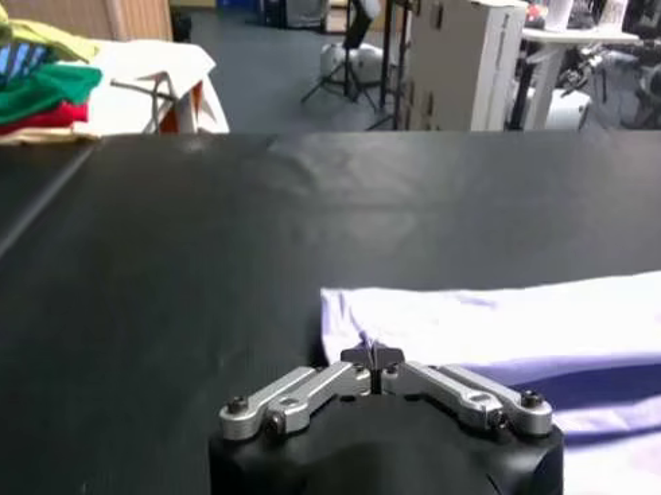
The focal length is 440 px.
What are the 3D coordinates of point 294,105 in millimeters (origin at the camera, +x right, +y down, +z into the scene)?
(-263, -1040, 3266)

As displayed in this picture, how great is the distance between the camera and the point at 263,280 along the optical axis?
339mm

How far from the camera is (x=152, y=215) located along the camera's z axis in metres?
0.413

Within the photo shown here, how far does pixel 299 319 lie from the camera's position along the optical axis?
0.305 m

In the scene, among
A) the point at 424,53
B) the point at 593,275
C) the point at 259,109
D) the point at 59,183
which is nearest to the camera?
the point at 593,275

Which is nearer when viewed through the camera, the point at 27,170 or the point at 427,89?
the point at 27,170

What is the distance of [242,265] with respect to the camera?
35.4 centimetres

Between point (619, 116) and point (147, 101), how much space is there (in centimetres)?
361.1

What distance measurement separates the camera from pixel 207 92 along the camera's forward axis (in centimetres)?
112.1

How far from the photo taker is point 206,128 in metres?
1.137

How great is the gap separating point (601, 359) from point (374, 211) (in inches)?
9.17

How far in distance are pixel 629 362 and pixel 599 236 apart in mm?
185

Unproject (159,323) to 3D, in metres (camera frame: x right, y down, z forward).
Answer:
(-0.114, 0.051, 0.301)

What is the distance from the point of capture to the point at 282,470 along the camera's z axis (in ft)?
0.443

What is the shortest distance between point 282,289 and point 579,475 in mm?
215

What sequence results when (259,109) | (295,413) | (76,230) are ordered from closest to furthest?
(295,413)
(76,230)
(259,109)

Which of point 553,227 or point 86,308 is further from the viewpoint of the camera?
point 553,227

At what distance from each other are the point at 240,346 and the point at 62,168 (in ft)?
1.113

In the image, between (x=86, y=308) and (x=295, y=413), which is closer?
(x=295, y=413)

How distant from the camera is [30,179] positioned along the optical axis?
1.538ft

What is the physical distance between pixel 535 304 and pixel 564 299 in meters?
0.022

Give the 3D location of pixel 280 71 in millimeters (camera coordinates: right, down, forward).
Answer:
(-443, -1577, 4001)

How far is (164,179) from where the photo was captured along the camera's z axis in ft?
1.541
